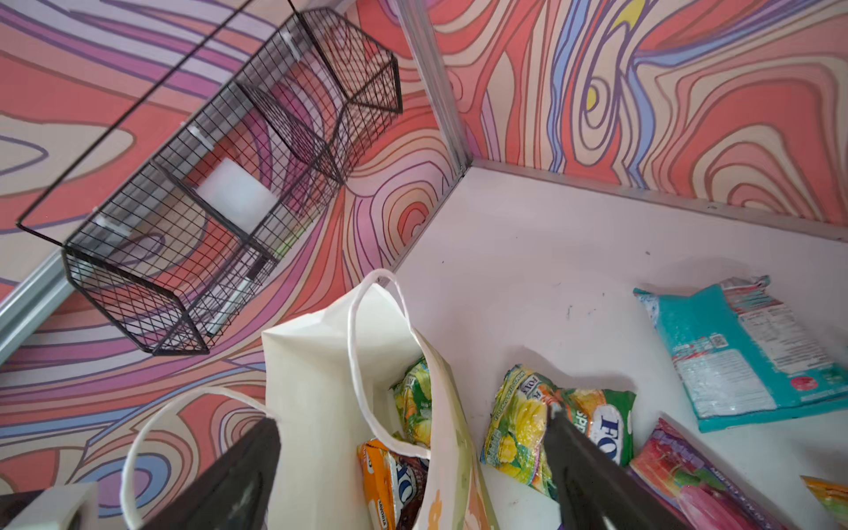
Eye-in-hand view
If you stood beside the camera facing the same way as the lens, which side is the green packet located at 596,409 on, right or left?

Right.

Does nudging the teal packet located at 758,372 on its right side, as the camera sees it, move it farther or closer, relative to the yellow-green snack packet located at 413,398?

Closer.

If the image were flipped so that left becomes right, which side of the yellow-green snack packet located at 413,398 would the teal packet located at 758,372 be on, left or right?

Left.

